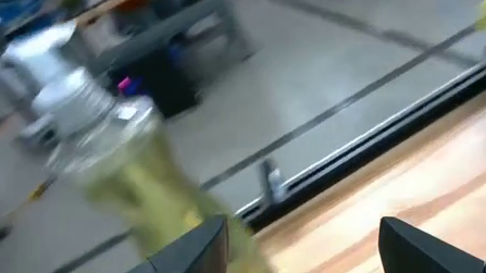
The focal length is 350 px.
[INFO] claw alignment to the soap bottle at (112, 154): left by 10 cm, then up by 0 cm
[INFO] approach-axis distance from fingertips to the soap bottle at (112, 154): 8 cm
